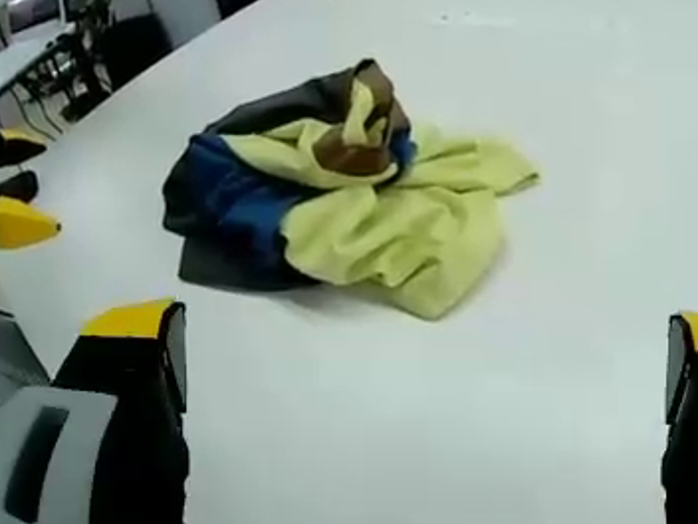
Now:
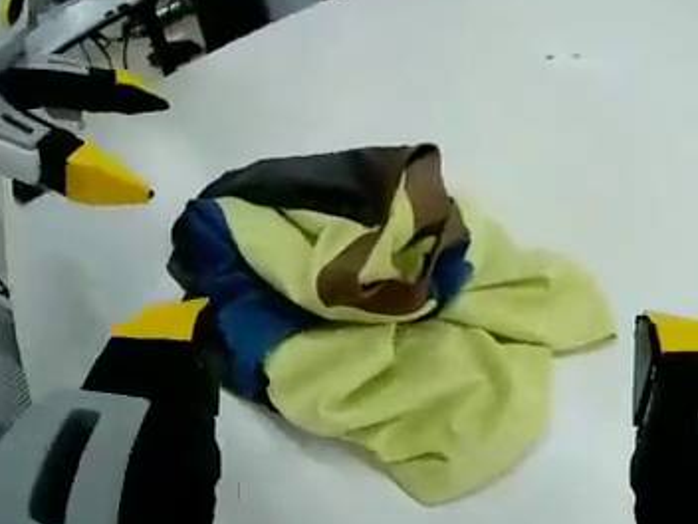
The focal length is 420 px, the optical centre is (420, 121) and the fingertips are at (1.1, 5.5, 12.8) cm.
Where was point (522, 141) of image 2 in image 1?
[435, 76]
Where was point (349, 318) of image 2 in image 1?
[337, 184]
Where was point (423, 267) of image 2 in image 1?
[382, 139]
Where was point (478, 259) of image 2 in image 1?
[419, 140]
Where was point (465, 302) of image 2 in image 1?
[417, 171]
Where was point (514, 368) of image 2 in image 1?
[467, 202]
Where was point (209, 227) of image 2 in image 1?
[210, 151]
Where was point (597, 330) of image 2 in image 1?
[522, 172]
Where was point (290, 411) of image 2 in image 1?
[306, 264]
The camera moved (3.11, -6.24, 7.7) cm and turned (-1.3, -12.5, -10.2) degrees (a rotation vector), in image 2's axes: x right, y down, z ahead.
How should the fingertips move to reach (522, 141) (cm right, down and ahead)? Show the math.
Match in image 1: (435, 76)
Lens distortion: small
With the camera's turn undone = (435, 76) rotated by (1.3, 12.5, 10.2) degrees = (538, 76)
Shift in y = 76 − 141 = -65 px
Pixels from centre = 76 − 121 = -45 px
Depth = (focal length × move down − pixels from centre × move ahead) ÷ shift = (420 × (-6.24) − (-45) × 7.7) ÷ (-65) = (-2620.8 − (-346.5)) ÷ (-65) = -2274.3 ÷ (-65) = 35.0 cm
Right of the camera ≈ 8.7 cm
Down from the camera ≈ 1.7 cm
Offset = (right, down, depth) − fingertips = (8.7, 1.7, 35.0) − (1.1, 5.5, 12.8) = (7.6, -3.8, 22.2) cm
Would the fingertips close on that exact spot? no
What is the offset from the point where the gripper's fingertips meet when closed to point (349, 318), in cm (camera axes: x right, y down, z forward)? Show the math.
Match in image 1: (337, 184)
Lens distortion: too large to triangulate
Depth by eye ≈ 16.9 cm
Right of the camera ≈ -3.1 cm
Down from the camera ≈ 8.7 cm
Offset = (right, down, depth) − fingertips = (-3.1, 8.7, 16.9) − (1.1, 5.5, 12.8) = (-4.2, 3.2, 4.1) cm
Would the fingertips close on that exact spot? no
